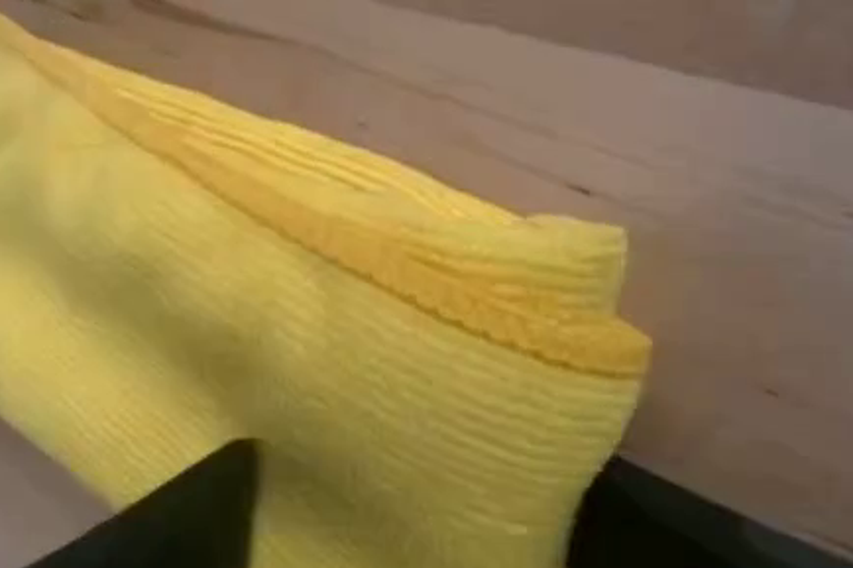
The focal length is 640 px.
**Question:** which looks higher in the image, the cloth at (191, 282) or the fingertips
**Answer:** the cloth at (191, 282)

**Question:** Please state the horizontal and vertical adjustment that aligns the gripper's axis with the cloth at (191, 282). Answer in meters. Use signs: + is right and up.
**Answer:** (-0.039, 0.027)

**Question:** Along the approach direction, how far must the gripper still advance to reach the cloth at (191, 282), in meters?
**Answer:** 0.021

